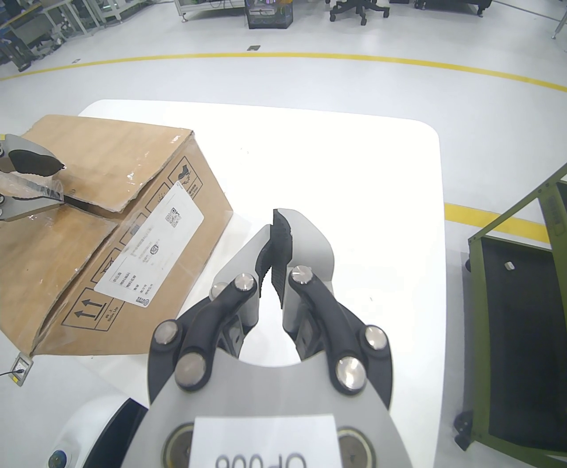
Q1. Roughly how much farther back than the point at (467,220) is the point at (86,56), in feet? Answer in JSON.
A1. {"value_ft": 5}

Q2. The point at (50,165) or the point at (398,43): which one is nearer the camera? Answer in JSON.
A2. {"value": "point at (50,165)"}

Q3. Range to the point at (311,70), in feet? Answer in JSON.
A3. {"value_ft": 6}

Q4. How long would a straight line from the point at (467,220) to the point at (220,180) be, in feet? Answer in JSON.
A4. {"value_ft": 4}

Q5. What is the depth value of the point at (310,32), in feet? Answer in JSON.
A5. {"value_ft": 7}

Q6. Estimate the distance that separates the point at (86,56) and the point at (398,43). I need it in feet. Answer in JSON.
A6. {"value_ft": 12}

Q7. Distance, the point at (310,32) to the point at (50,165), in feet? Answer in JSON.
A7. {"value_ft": 9}

